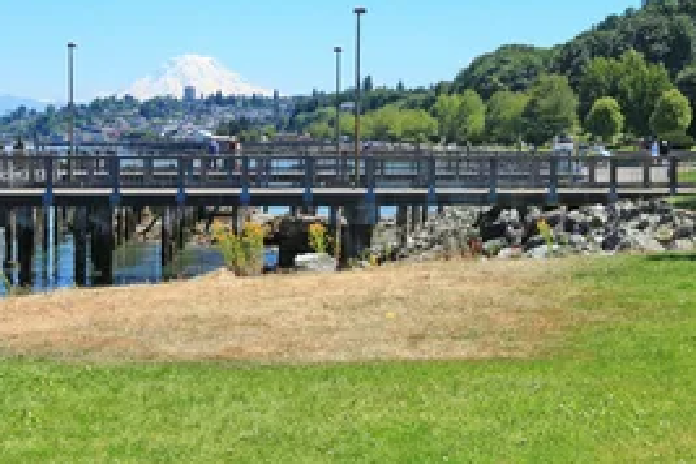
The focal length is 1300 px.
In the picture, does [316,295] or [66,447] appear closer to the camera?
[66,447]

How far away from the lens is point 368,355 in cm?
1073

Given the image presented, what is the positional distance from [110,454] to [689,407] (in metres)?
3.60

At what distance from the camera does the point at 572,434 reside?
7.65 meters

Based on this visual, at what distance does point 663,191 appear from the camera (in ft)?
123

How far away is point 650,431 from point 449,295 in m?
6.96

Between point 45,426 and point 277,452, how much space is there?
1732 mm

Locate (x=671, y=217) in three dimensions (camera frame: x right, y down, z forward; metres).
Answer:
(7.98, -0.35, 31.58)

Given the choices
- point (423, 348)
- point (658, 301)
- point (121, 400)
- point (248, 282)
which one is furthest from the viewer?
point (248, 282)

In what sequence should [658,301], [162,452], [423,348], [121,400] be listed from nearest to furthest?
1. [162,452]
2. [121,400]
3. [423,348]
4. [658,301]

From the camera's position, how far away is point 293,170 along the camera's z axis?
123 ft

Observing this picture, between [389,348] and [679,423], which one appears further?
[389,348]

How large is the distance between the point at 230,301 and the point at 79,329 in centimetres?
234

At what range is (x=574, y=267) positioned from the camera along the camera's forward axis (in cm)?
1749

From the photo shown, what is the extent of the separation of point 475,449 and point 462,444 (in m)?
0.14

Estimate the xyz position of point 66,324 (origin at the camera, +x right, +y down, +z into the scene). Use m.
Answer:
(-2.78, 0.91, 13.16)

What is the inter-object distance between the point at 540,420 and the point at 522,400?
62 cm

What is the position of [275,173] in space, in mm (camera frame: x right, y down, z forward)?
(-2013, -1640, 36254)

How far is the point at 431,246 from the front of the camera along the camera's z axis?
144 ft

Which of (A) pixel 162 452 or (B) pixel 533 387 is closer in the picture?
(A) pixel 162 452

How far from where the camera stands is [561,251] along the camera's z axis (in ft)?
85.8

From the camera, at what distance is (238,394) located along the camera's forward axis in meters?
9.12

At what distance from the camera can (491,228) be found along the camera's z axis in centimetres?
4037
